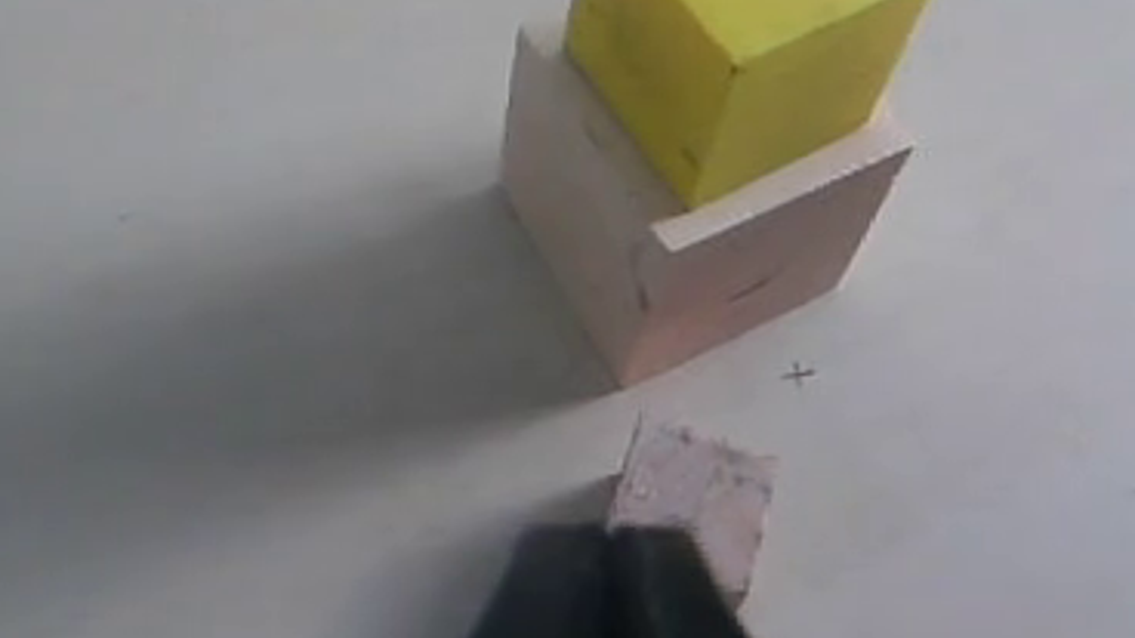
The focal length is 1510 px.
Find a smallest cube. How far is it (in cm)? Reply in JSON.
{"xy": [695, 500], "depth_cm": 38.4}
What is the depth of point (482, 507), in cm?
42.0
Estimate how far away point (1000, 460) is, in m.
0.447
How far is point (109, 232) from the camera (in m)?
0.449
